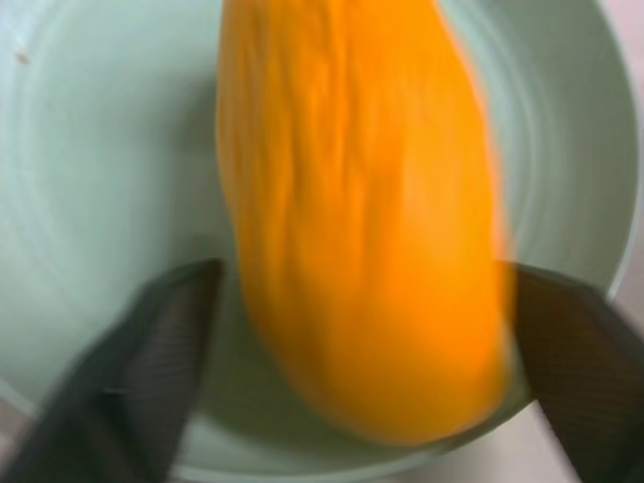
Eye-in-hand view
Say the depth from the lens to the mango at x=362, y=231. 6.2 centimeters
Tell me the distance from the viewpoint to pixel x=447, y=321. 6.6 centimeters
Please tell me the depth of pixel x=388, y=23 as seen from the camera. 6.4 centimeters
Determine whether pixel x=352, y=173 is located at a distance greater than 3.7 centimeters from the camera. yes
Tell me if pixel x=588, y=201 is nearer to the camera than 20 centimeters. yes
